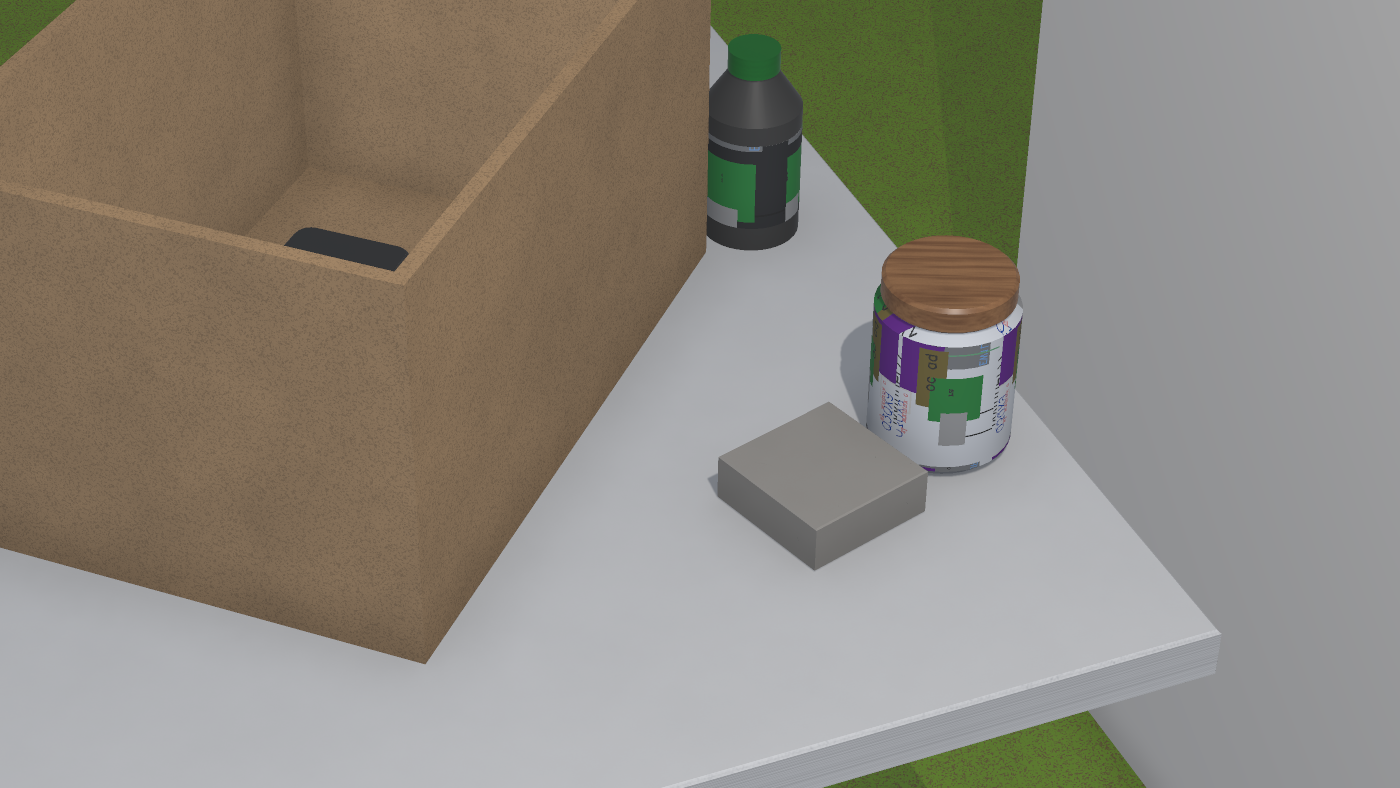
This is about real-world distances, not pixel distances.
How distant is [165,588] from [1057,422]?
3.122 feet

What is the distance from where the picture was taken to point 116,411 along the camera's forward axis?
1.348m

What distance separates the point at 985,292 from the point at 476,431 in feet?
0.888

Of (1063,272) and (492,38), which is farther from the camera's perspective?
(1063,272)

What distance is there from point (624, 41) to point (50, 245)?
12.25 inches

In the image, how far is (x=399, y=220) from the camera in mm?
1672

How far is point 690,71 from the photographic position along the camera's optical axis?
61.05 inches

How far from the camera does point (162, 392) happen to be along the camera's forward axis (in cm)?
132.9

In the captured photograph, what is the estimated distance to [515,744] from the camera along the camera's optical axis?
132.7 centimetres

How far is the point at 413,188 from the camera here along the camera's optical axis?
5.566 feet

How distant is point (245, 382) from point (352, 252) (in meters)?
0.332

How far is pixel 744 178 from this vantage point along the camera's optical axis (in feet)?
5.341

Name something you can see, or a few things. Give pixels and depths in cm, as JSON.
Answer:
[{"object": "jar", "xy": [945, 352], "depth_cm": 143.9}]

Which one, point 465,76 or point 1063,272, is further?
point 1063,272

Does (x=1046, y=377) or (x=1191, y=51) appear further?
(x=1046, y=377)

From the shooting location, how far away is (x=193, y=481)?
1.356 metres

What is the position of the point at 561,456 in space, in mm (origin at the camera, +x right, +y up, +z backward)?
(-72, -33, -1492)

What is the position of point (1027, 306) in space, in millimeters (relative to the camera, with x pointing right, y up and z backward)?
(251, 67, -2194)
